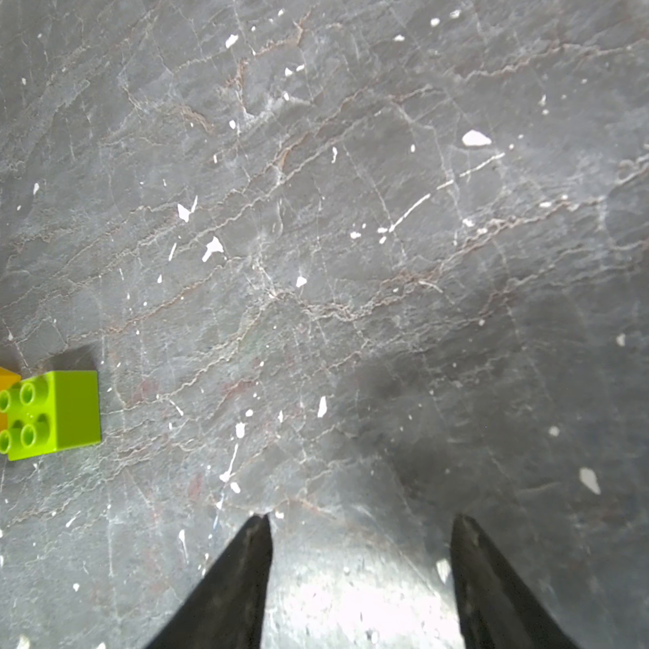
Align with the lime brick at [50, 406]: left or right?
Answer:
I'm going with left.
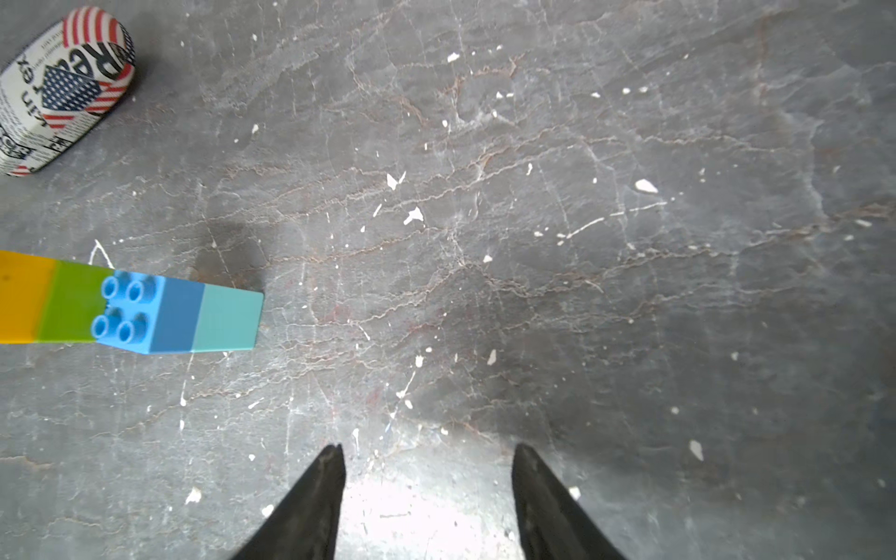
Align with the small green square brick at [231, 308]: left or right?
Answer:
I'm going with left.
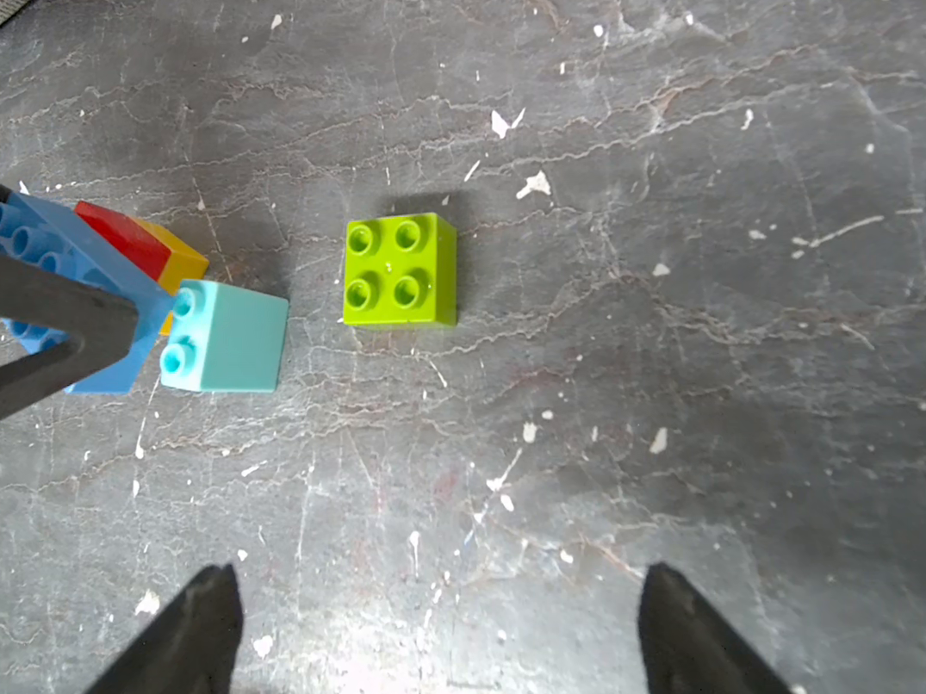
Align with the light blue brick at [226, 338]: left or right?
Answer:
I'm going with left.
